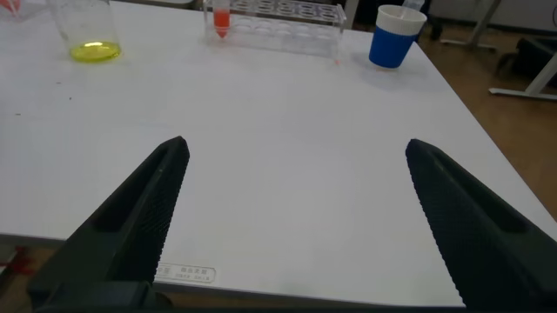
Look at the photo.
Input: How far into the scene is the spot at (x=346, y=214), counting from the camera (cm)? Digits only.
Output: 27.2
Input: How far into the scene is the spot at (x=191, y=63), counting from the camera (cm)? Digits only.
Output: 45.3
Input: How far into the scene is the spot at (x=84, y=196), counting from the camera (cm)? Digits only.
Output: 25.6
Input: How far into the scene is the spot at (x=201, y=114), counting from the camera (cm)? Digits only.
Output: 36.0
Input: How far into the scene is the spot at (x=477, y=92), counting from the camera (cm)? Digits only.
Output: 205.5
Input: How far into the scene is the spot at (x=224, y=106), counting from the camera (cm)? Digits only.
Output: 37.8
